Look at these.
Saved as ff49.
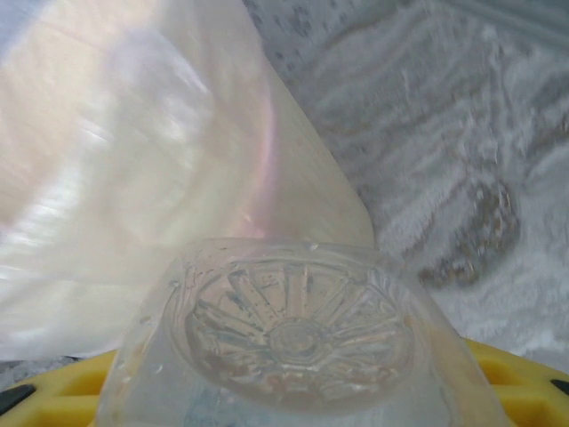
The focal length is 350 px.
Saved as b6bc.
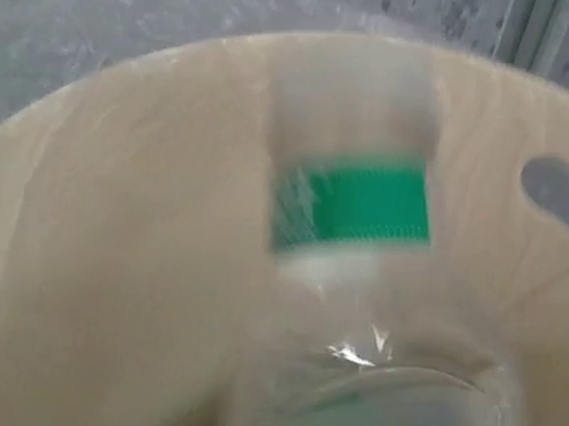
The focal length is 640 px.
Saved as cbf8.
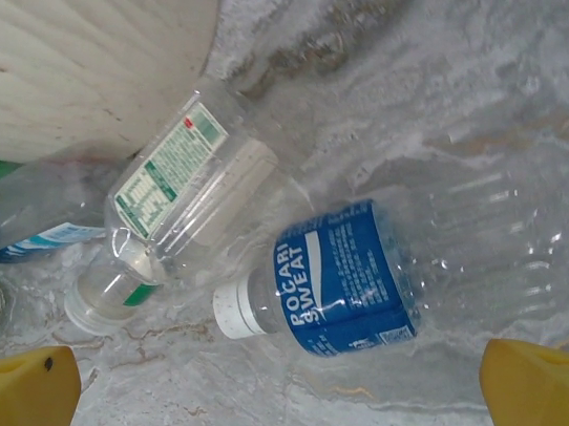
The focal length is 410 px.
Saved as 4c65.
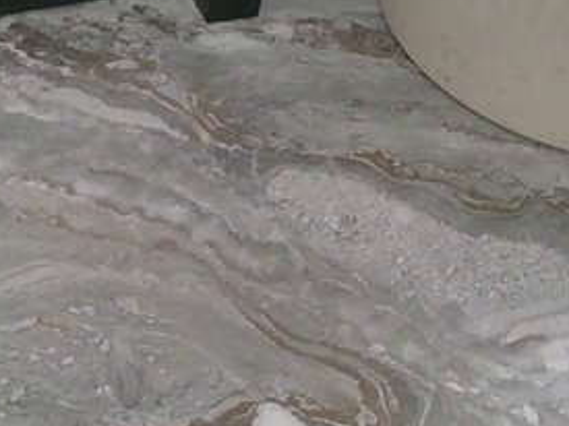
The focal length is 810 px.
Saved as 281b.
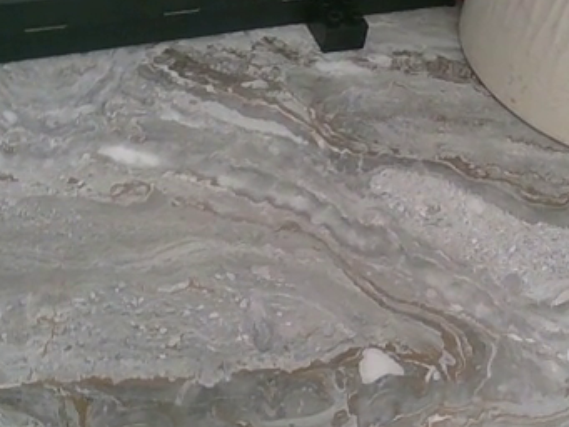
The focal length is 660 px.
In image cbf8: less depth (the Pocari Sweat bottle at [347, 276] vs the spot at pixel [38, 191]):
the Pocari Sweat bottle at [347, 276]
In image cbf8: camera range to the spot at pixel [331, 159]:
23.3 centimetres
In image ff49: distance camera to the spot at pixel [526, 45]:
36.7 centimetres
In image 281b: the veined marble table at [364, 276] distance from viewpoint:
34.1 centimetres
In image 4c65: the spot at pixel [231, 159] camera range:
38.3 centimetres
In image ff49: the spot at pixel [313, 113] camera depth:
49.7 centimetres
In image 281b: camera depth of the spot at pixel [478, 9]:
44.4 centimetres
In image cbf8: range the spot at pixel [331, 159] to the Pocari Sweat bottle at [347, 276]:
9.3 centimetres
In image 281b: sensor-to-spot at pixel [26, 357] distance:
29.5 centimetres
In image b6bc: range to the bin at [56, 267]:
22.9 centimetres
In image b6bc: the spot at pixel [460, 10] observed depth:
54.8 centimetres
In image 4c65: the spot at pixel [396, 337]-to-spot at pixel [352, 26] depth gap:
12.9 centimetres
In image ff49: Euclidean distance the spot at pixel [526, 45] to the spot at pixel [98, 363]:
46.9 centimetres
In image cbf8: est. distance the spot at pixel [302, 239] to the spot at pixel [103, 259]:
12.4 centimetres
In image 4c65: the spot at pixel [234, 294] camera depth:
33.6 centimetres
